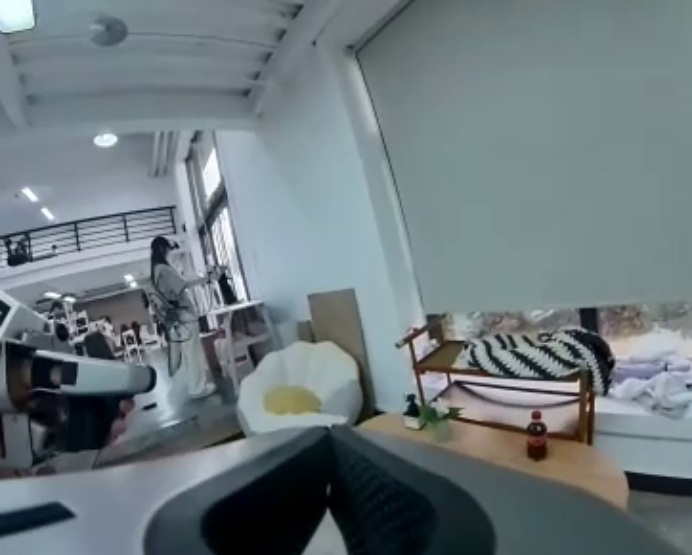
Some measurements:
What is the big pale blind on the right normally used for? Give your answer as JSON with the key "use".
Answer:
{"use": "covering a window to block light or give privacy"}
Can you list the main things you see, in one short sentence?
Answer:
I see a gripper, a petal-shaped white and yellow chair, a rounded table with bottles and a plant, a wooden rack with a striped cloth, a window blind and a person standing in the background.
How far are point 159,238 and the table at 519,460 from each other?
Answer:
2.99 metres.
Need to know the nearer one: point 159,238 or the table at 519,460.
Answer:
The table at 519,460.
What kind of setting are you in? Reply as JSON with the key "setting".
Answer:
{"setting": "large indoor room with white walls and an upper level"}
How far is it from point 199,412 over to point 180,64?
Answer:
2.76 metres.
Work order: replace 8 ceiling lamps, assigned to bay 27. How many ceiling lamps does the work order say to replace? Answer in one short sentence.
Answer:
The work order says to replace 8 ceiling lamps.
